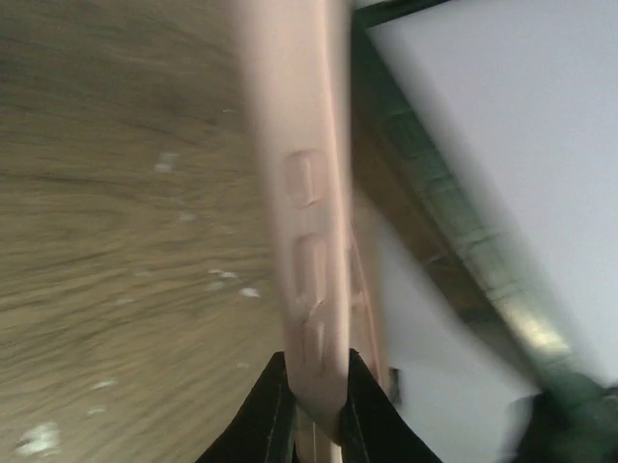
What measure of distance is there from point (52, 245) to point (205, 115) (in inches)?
7.06

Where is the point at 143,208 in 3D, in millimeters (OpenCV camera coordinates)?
(-125, -19, 279)

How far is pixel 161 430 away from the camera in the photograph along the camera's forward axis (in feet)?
0.903

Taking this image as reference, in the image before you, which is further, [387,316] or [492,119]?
[387,316]

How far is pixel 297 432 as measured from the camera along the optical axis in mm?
75

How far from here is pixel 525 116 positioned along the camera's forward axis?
0.662 metres

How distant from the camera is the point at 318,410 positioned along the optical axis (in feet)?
0.238

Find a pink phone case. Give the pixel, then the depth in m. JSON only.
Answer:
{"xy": [294, 193], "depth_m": 0.056}

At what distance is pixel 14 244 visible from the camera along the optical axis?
0.669ft

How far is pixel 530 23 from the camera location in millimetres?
642

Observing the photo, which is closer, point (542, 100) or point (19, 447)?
point (19, 447)

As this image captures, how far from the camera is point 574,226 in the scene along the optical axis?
64.9 centimetres

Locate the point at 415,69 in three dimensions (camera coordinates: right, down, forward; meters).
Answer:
(0.201, -0.323, 0.736)

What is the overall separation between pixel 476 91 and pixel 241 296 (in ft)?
1.934

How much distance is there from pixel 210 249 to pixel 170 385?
0.378ft

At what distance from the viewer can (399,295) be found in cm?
78.9

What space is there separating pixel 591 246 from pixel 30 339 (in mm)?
768

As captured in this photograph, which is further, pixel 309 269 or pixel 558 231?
pixel 558 231
